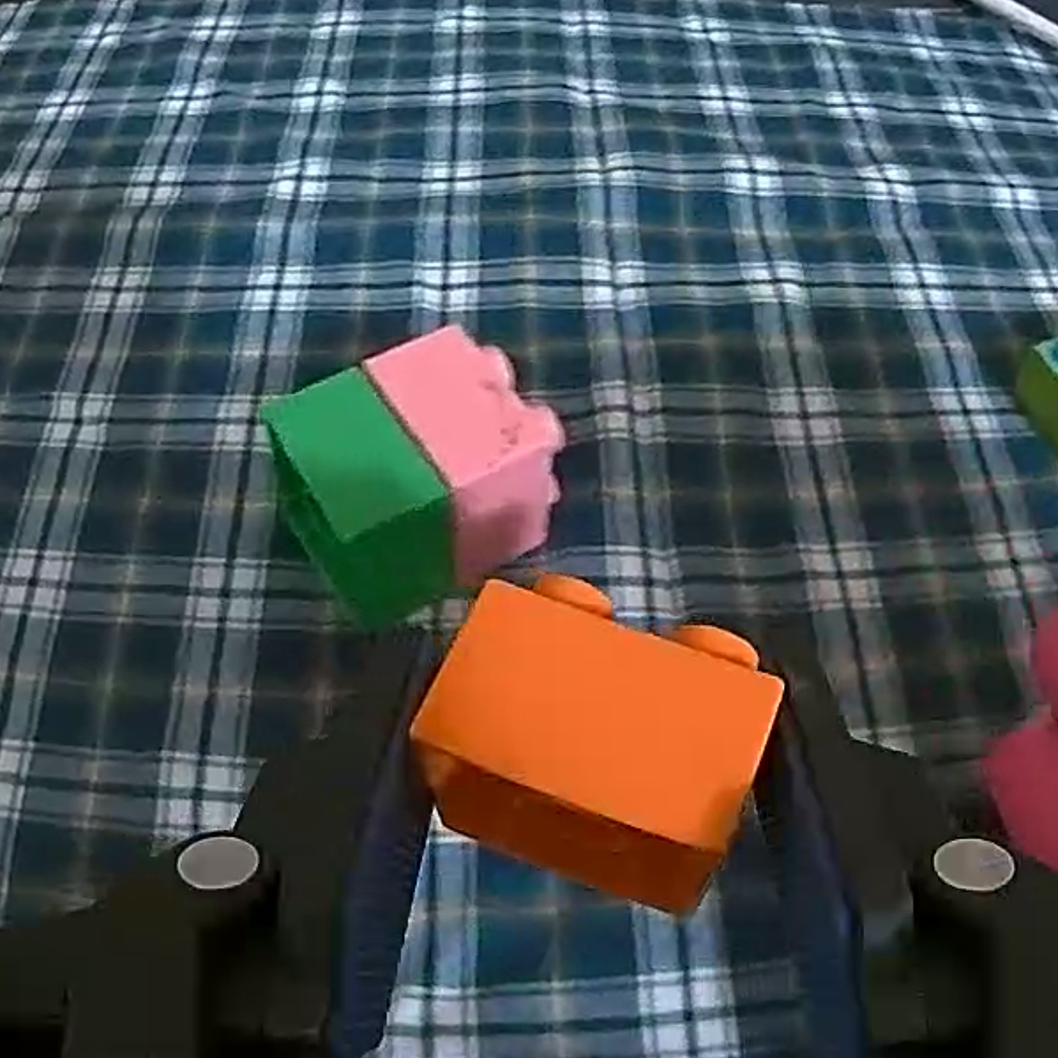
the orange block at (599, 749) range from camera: 9.7 centimeters
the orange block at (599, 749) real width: 3.1 centimeters
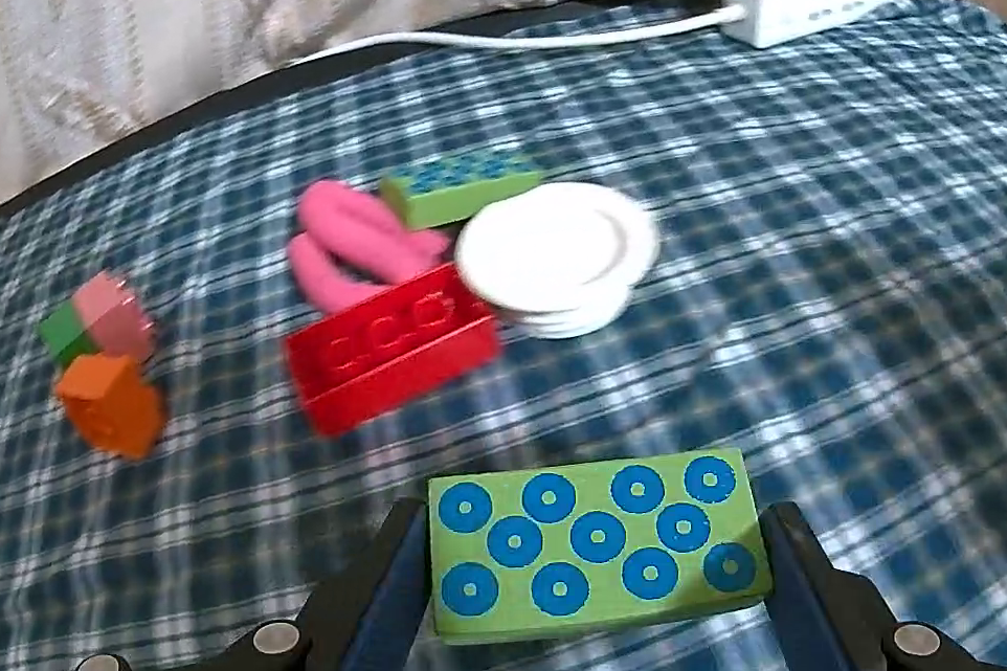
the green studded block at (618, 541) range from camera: 10.9 centimeters
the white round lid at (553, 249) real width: 6.8 centimeters
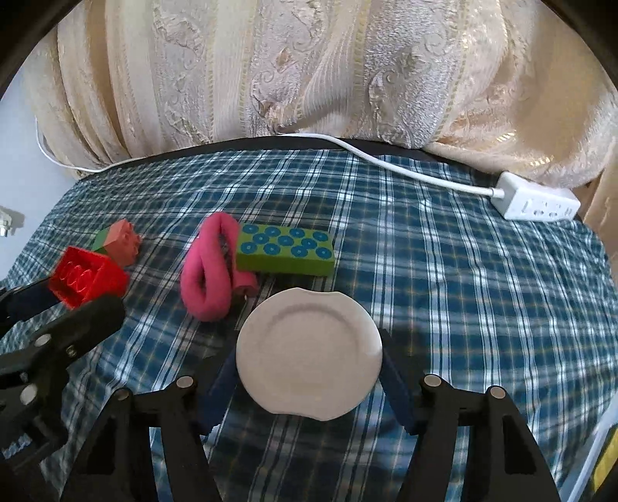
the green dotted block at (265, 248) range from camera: 13.8 centimeters
